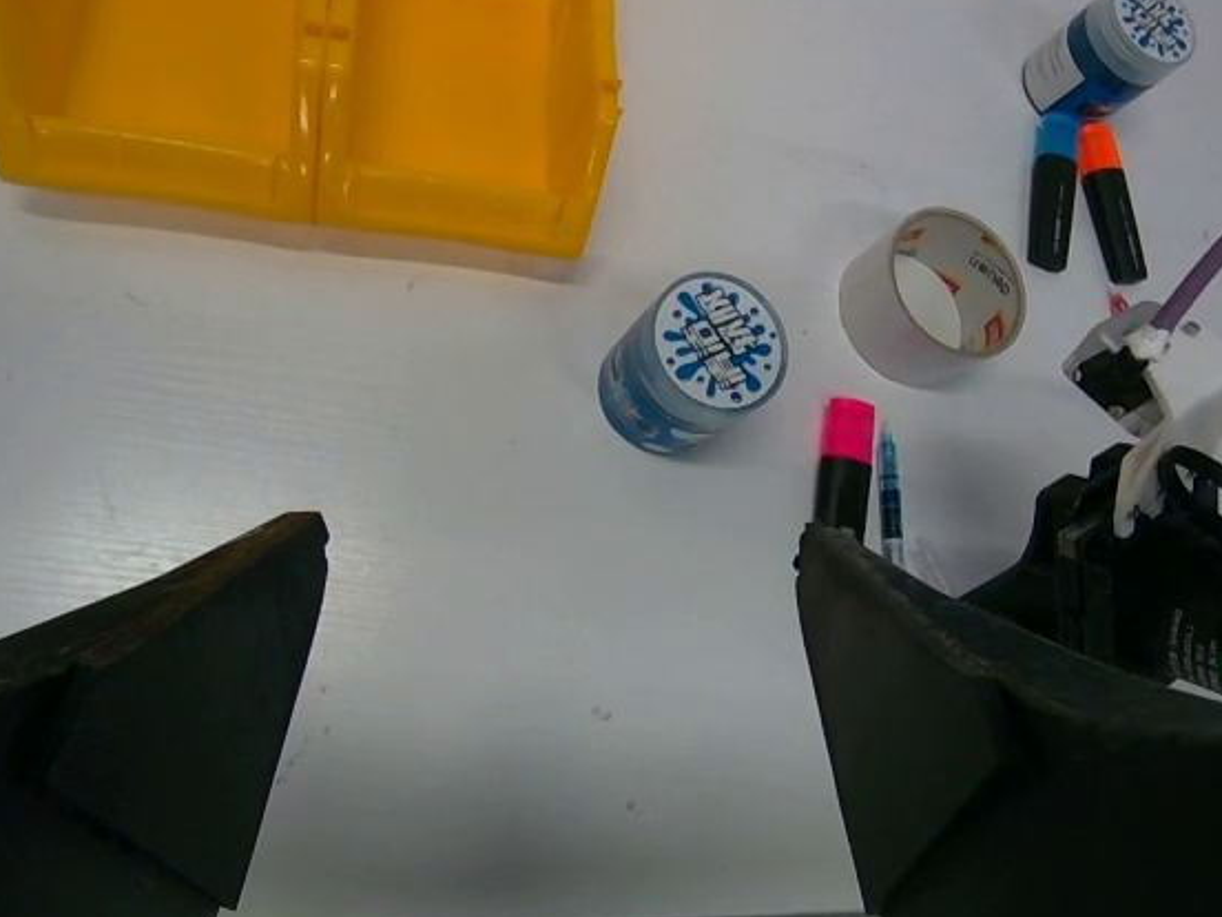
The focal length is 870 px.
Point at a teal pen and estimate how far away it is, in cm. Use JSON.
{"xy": [888, 468], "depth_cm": 45.0}
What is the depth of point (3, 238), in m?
0.355
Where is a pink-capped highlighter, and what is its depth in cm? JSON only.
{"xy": [848, 421], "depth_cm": 43.7}
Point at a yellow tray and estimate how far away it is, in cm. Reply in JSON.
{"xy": [386, 67], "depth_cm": 42.3}
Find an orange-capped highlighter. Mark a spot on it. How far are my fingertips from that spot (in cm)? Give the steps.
Where the fingertips would meet: pixel (555, 539), depth: about 14.9 cm
Orange-capped highlighter: pixel (1101, 162), depth: about 54.4 cm
Forward = object depth - fingertip depth = 54.4 - 14.9 = 39.5 cm
Right of the fingertips: about 32.8 cm
Down from the fingertips: about -19.3 cm
Distance = sqrt(forward^2 + right^2 + down^2) = sqrt(39.5^2 + 32.8^2 + (-19.3)^2) = 54.9 cm
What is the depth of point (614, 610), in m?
0.393
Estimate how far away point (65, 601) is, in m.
0.329
